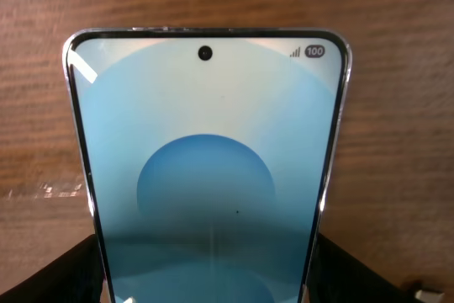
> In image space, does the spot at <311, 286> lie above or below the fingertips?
below
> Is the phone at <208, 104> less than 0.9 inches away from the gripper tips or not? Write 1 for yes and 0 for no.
0
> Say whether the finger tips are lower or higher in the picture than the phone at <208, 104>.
lower
